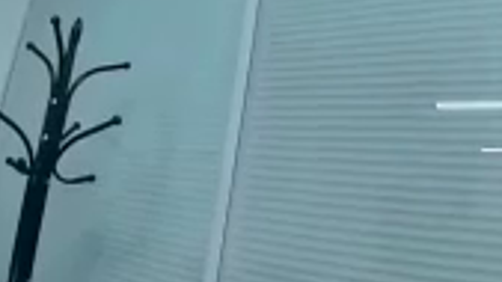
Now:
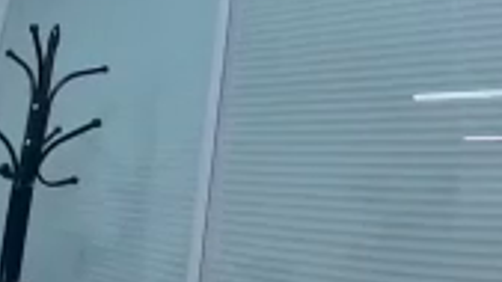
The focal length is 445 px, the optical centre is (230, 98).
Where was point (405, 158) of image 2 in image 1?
[436, 170]
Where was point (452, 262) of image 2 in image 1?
[482, 280]
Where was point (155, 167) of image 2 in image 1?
[175, 168]
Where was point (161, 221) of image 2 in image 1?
[179, 223]
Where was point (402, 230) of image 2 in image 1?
[430, 244]
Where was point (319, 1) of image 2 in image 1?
[350, 2]
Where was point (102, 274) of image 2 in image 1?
[115, 275]
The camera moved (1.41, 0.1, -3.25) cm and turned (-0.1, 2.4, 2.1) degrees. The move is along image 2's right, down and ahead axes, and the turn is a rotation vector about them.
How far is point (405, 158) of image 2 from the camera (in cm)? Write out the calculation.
Match in image 1: (436, 170)
Lens distortion: too large to triangulate
Depth by eye ~ 78.8 cm
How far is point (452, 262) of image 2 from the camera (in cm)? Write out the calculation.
Match in image 1: (482, 280)
Lens distortion: too large to triangulate
Depth by eye ~ 69.6 cm
